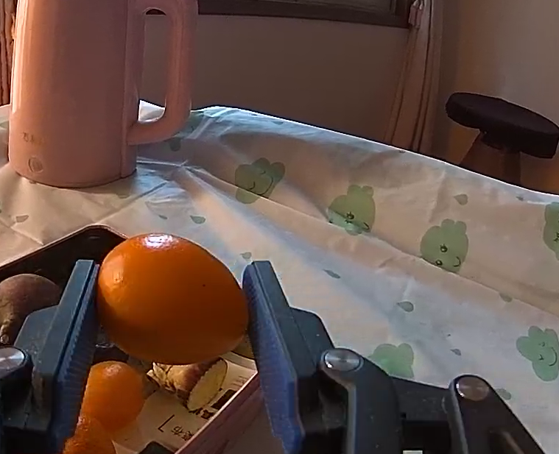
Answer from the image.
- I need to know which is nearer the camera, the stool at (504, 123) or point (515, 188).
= point (515, 188)
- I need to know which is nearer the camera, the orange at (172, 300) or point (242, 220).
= orange at (172, 300)
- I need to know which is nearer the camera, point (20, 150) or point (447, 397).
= point (447, 397)
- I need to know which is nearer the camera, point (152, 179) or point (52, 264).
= point (52, 264)
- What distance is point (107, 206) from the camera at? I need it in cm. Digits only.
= 38.0
